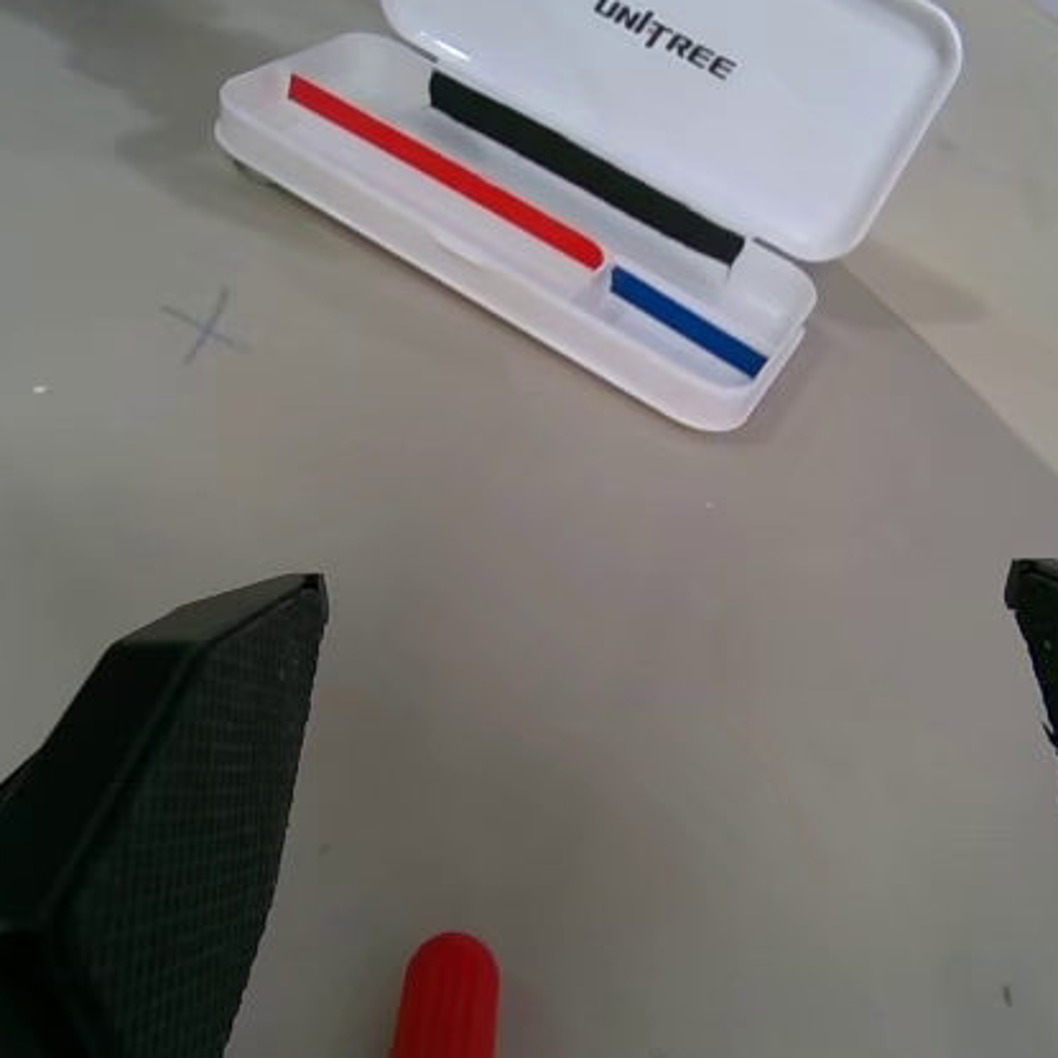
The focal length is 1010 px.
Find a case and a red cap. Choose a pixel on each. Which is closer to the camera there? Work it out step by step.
Case: pixel (582, 136), depth ≈ 32.4 cm
Red cap: pixel (444, 1033), depth ≈ 15.1 cm
Compare the depths: 15.1 < 32.4
Closer: red cap
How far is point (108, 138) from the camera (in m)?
0.302
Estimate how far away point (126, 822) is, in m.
0.060
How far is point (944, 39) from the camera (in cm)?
26.7
